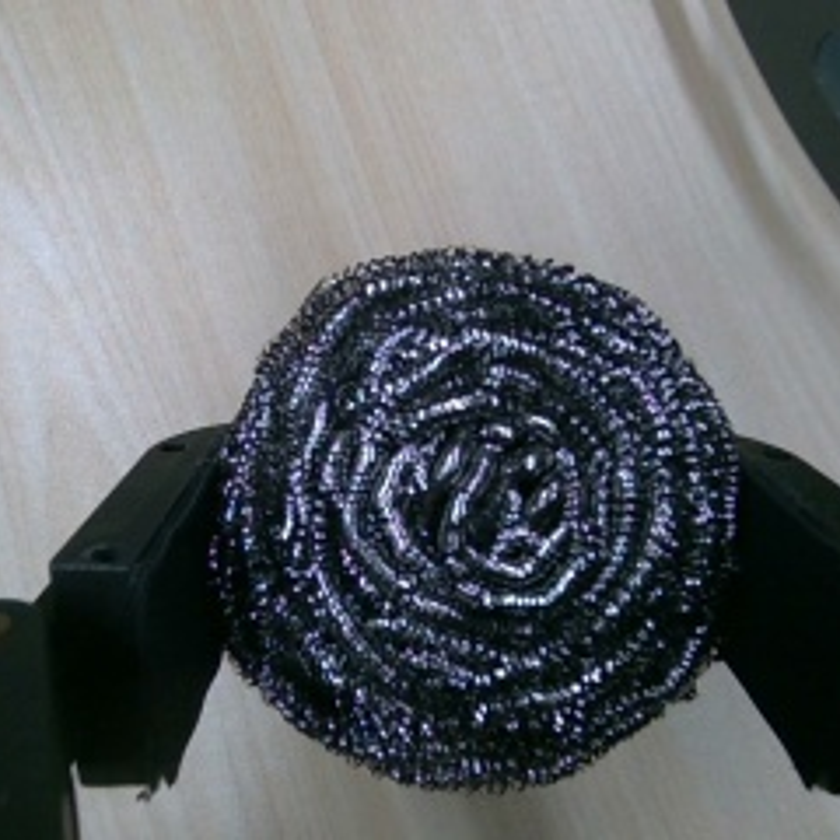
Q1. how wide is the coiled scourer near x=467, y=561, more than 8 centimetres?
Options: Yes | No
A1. No

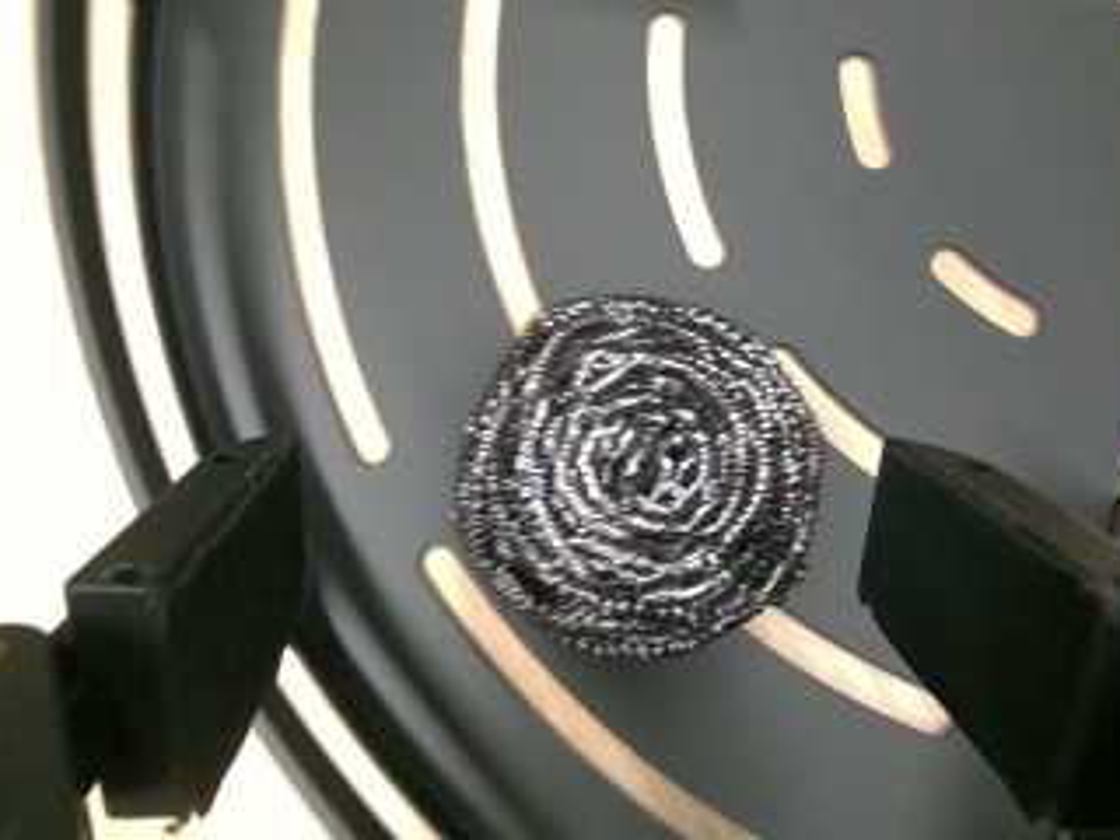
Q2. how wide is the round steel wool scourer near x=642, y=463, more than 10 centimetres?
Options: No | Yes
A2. No

